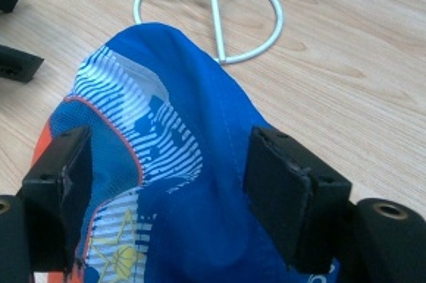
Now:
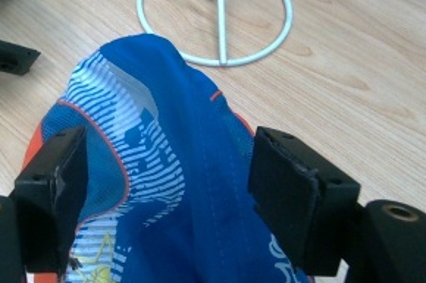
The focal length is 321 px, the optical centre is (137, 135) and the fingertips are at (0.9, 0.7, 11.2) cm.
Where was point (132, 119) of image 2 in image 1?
[141, 109]
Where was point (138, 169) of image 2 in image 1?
[151, 156]
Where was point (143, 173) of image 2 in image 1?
[156, 159]
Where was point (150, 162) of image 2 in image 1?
[163, 147]
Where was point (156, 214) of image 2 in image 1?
[177, 186]
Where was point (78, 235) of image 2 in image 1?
[96, 217]
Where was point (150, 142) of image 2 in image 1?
[161, 127]
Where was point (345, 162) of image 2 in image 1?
[352, 144]
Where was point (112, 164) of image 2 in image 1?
[124, 154]
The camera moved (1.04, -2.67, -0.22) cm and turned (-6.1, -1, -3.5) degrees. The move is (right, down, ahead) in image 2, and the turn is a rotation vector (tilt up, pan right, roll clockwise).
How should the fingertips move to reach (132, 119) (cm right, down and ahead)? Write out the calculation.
Match in image 1: (141, 109)
Lens distortion: small
With the camera's turn undone = (141, 109) rotated by (6.1, 1, 3.5) degrees = (149, 75)
Shift in y = 75 - 119 = -44 px
Pixels from centre = 75 - 135 = -60 px
Depth = (focal length · move down - pixels from centre · move ahead) / shift = (321 · (-2.67) - (-60) · (-0.22)) / (-44) = (-857.07 - 13.2) / (-44) = -870.27 / (-44) = 19.8 cm
Right of the camera = (x - centre x) · depth / focal length = (132 - 137) · 19.8 / 321 = -0.3 cm
Down from the camera = (y - centre y) · depth / focal length = (119 - 135) · 19.8 / 321 = -1.0 cm
From the fingertips = (right, down, depth) - fingertips = (-0.3, -1.0, 19.8) - (0.9, 0.7, 11.2) = (-1.2, -1.7, 8.6) cm
If I closed now, would that point be between the fingertips? no
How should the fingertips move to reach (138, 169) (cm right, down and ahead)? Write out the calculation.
Match in image 1: (151, 156)
Lens distortion: small
With the camera's turn undone = (151, 156) rotated by (6.1, 1, 3.5) degrees = (156, 123)
Shift in y = 123 - 169 = -46 px
Pixels from centre = 123 - 135 = -12 px
Depth = (focal length · move down - pixels from centre · move ahead) / shift = (321 · (-2.67) - (-12) · (-0.22)) / (-46) = (-857.07 - 2.64) / (-46) = -859.71 / (-46) = 18.7 cm
Right of the camera = (x - centre x) · depth / focal length = (138 - 137) · 18.7 / 321 = 0.1 cm
Down from the camera = (y - centre y) · depth / focal length = (169 - 135) · 18.7 / 321 = 2.0 cm
From the fingertips = (right, down, depth) - fingertips = (0.1, 2.0, 18.7) - (0.9, 0.7, 11.2) = (-0.8, 1.3, 7.5) cm
If I closed now, would that point be between the fingertips? no
